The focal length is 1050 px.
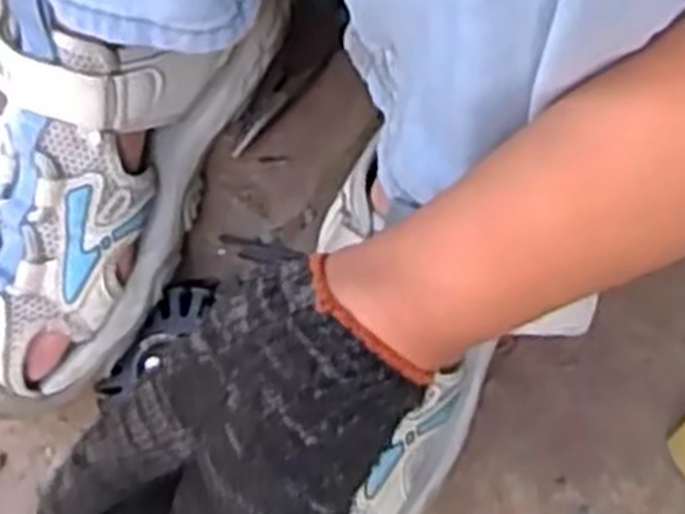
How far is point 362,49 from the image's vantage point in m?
0.43

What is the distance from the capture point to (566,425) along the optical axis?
50.6 centimetres

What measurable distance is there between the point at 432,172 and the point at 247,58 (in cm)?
19.2

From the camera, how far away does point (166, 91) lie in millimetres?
487

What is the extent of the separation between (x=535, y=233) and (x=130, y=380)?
0.29 meters

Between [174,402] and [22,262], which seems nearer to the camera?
[174,402]

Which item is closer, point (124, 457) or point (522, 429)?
point (124, 457)

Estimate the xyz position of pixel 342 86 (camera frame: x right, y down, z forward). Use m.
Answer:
(0.001, -0.089, 0.544)

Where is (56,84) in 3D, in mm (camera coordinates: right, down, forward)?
(-121, -74, 465)

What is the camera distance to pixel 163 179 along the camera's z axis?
52.2 centimetres

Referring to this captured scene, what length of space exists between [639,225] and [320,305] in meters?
0.09

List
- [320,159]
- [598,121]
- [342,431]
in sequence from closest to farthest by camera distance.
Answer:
[598,121]
[342,431]
[320,159]

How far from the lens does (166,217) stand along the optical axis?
52.2cm

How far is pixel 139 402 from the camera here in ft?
1.02

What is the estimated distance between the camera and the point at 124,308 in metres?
0.51

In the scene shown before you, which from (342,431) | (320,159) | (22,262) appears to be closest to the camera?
(342,431)

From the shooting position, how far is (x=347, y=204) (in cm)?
43.5

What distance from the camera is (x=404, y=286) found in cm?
29.3

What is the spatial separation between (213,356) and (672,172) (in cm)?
13.6

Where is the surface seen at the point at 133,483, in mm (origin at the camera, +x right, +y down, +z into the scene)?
(-58, 63, 312)

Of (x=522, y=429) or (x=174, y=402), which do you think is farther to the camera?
(x=522, y=429)

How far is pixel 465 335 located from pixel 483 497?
232 millimetres
